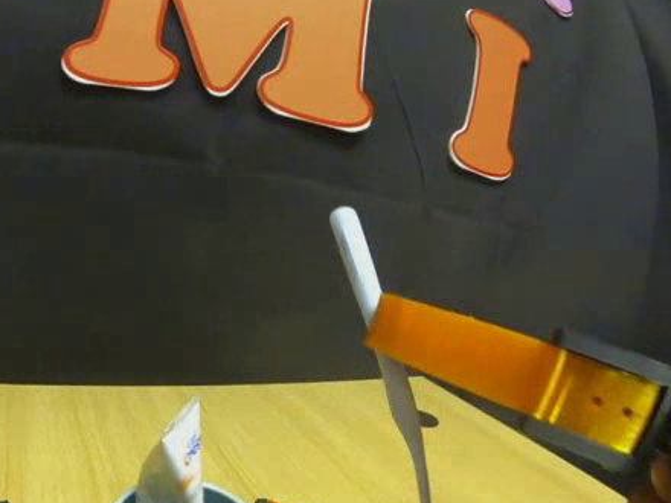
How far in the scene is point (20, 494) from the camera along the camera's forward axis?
298mm

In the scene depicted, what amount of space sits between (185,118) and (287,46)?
0.17 meters

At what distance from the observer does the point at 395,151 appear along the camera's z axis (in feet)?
2.19

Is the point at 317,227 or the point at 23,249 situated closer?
the point at 23,249

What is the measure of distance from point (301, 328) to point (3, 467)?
0.42 m

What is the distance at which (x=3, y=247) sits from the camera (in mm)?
431

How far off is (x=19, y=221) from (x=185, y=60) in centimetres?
27.6

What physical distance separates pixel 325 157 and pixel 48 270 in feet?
1.21

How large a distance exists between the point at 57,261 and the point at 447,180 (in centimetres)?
55.9

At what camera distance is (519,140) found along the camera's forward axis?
2.643 ft

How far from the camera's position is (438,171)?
0.72 metres

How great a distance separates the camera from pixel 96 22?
0.43 metres

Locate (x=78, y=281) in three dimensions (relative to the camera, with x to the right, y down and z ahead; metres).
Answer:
(-0.284, 0.034, 0.487)

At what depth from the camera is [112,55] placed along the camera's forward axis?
1.459 ft

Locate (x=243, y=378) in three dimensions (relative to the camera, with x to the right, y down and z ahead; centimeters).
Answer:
(-11.9, 19.4, 62.9)

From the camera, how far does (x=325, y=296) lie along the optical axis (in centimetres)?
65.9

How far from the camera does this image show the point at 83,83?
43.8 centimetres

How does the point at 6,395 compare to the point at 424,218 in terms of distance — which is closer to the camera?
the point at 6,395

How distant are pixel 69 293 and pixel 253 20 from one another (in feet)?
1.40

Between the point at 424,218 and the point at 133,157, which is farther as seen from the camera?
the point at 424,218

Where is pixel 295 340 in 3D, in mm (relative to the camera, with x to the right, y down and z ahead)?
(-53, 136, 654)
